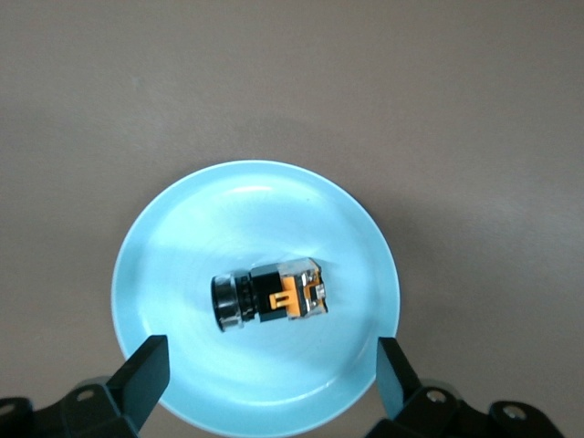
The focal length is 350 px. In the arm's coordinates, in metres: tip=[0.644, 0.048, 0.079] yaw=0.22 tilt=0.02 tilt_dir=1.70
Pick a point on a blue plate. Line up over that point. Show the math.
Blue plate: pixel (182, 229)
Going straight down, the gripper lands at: (277, 322)
Gap right in the image ≈ -0.062 m
Gap up in the image ≈ 0.055 m
Image right, in the arm's axes = (cos(yaw), sin(yaw)) = (cos(0.22), sin(0.22)) = (0.976, 0.218)
Image up, in the arm's axes = (-sin(yaw), cos(yaw)) = (-0.218, 0.976)
Move = gap right * image right + gap up * image up = -0.062 * (0.976, 0.218) + 0.055 * (-0.218, 0.976) = (-0.073, 0.040) m
New position = tip + move = (0.644, 0.048) + (-0.073, 0.040) = (0.571, 0.088) m
Distance to move = sqrt((-0.073)^2 + 0.040^2) = 0.083 m
Lined up already (within 0.02 m)? 0.083 >= 0.02, so no
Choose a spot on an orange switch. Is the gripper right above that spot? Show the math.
Orange switch: pixel (274, 297)
Going straight down, the gripper lands at: (277, 322)
Gap right in the image ≈ -0.001 m
Gap up in the image ≈ 0.017 m
Image right, in the arm's axes = (cos(yaw), sin(yaw)) = (cos(0.22), sin(0.22)) = (0.976, 0.218)
Image up, in the arm's axes = (-sin(yaw), cos(yaw)) = (-0.218, 0.976)
Move = gap right * image right + gap up * image up = -0.001 * (0.976, 0.218) + 0.017 * (-0.218, 0.976) = (-0.005, 0.016) m
New position = tip + move = (0.644, 0.048) + (-0.005, 0.016) = (0.639, 0.064) m
Distance to move = sqrt((-0.005)^2 + 0.016^2) = 0.017 m
Lined up (within 0.02 m)? 0.017 < 0.02, so yes
